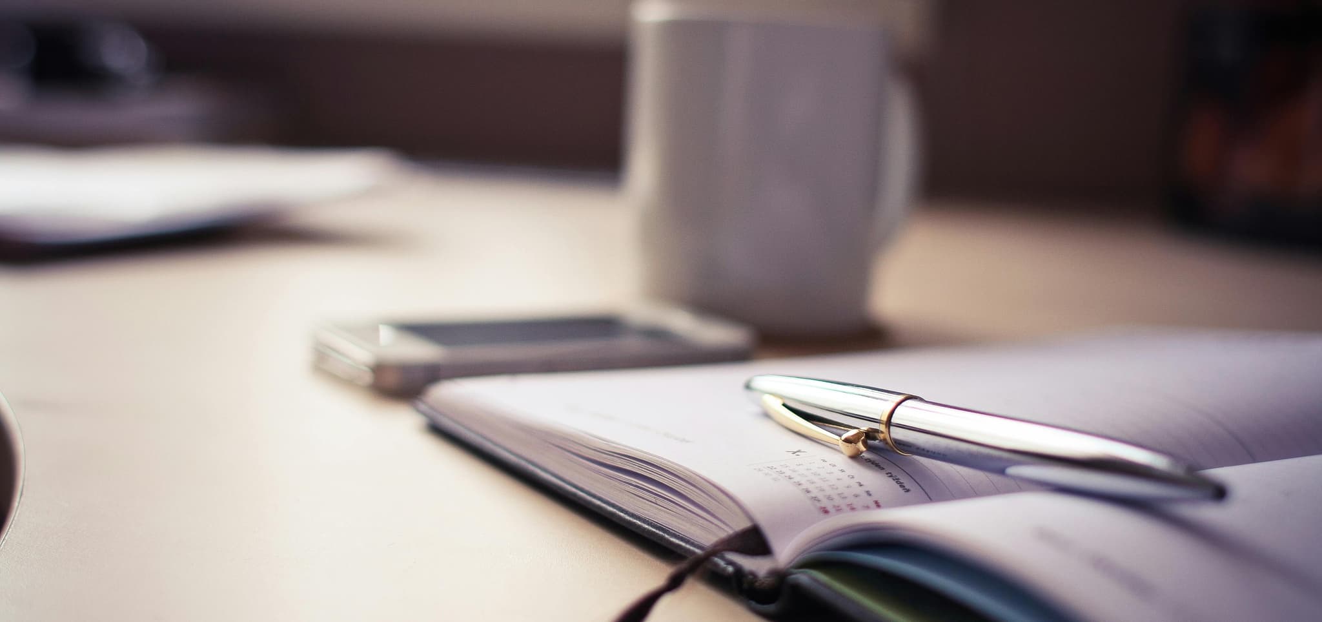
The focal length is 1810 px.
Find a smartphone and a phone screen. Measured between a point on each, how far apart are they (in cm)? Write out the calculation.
Smartphone: pixel (525, 348), depth ≈ 50.8 cm
Phone screen: pixel (533, 332), depth ≈ 53.5 cm
Gap across the image ≈ 0.4 cm
Depth gap = 53.5 - 50.8 = 2.7 cm
Distance = √(gap across the image² + depth gap²) = √(0.4² + 2.7²) = 2.7 cm
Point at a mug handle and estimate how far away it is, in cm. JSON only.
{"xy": [898, 157], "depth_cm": 59.3}
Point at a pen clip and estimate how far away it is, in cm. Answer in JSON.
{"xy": [812, 430], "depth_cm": 40.7}
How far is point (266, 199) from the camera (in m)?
0.780
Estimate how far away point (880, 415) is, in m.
0.391
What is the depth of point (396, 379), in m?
0.489
